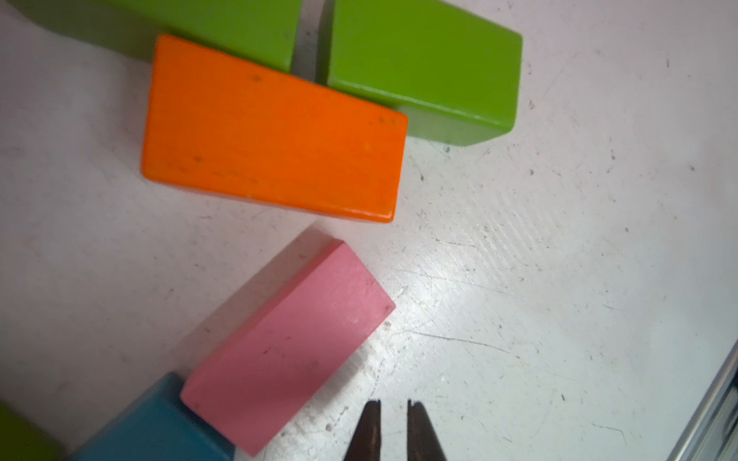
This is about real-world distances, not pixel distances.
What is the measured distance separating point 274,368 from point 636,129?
0.665 ft

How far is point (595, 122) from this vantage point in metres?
0.148

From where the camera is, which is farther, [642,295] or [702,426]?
[702,426]

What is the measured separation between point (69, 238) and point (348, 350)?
0.082 m

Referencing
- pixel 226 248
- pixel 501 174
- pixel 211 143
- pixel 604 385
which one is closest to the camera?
pixel 211 143

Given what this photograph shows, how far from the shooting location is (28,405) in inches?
3.46

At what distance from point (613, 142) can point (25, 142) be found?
0.732 feet

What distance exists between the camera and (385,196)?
0.087 m

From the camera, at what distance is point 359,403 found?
0.384 feet

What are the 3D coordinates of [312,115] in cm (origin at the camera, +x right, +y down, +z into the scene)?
(-1.4, -2.7, 8.0)

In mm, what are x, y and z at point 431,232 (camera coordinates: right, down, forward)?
(25, 1, 123)

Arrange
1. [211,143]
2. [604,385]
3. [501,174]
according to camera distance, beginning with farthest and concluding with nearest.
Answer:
1. [604,385]
2. [501,174]
3. [211,143]

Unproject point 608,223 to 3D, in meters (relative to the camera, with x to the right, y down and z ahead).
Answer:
(0.125, -0.003, 0.154)

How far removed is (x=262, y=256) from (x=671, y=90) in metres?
0.228

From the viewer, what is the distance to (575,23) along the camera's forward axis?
14.1cm

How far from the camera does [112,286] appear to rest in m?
0.093

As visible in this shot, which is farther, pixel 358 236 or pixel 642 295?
pixel 642 295

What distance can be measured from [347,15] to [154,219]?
0.075 meters

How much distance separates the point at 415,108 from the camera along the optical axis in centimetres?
8.9

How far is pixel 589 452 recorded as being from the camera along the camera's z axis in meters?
0.158

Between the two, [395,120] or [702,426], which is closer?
[395,120]

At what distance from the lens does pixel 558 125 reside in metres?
0.141
